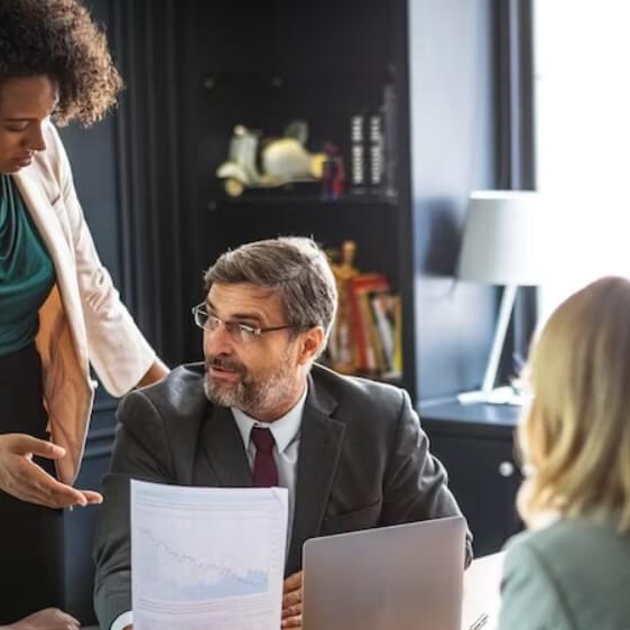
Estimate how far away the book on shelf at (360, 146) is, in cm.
497.3
